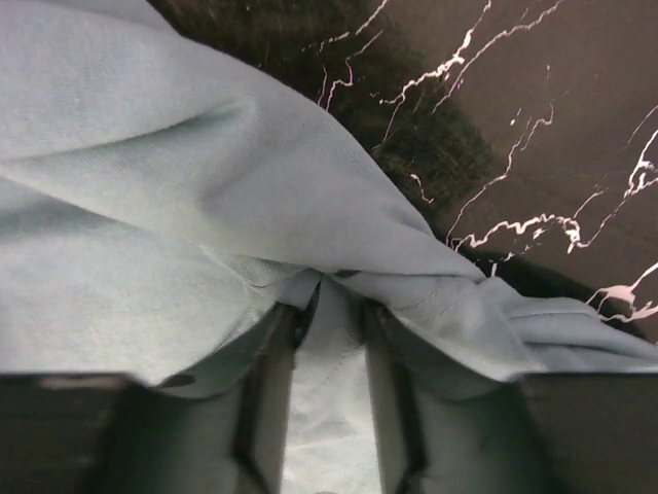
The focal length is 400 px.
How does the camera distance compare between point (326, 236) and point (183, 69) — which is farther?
point (326, 236)

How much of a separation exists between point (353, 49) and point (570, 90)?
0.075 meters

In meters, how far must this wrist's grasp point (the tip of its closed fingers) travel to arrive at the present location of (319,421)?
0.053

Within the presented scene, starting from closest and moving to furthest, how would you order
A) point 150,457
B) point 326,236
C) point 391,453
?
point 150,457
point 391,453
point 326,236

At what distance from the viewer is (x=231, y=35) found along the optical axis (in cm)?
11.4

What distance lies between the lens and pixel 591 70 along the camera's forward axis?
5.19 inches

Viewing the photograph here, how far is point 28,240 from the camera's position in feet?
0.398

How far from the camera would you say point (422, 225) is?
13.6cm

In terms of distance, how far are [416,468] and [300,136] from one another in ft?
0.264

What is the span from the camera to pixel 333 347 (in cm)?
13.9

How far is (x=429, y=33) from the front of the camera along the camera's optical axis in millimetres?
121

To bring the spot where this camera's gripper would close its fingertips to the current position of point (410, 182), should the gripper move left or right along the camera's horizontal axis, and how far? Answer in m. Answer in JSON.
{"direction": "right", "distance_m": 0.029}

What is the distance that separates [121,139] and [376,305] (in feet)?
0.281

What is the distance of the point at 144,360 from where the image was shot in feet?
0.499

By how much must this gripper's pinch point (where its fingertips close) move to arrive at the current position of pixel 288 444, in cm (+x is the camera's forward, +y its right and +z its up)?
(2.4, -1.8, -6.4)

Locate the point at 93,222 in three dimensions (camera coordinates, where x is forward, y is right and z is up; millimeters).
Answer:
(122, -73, 9)

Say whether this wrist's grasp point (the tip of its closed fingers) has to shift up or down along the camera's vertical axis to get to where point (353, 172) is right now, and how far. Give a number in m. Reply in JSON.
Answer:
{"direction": "up", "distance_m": 0.042}

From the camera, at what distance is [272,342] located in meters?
0.098

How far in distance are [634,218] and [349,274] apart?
0.122 meters

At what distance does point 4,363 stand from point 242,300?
0.092 meters

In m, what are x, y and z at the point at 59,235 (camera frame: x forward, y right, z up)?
(0.122, -0.084, 0.005)

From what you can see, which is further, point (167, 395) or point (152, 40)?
point (152, 40)

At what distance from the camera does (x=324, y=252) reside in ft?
0.376

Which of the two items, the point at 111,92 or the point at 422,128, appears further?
the point at 422,128

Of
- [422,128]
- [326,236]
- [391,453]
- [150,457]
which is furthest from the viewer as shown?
[422,128]

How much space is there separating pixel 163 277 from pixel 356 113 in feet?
0.272

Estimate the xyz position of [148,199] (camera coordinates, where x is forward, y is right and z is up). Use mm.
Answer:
(92, -42, 12)
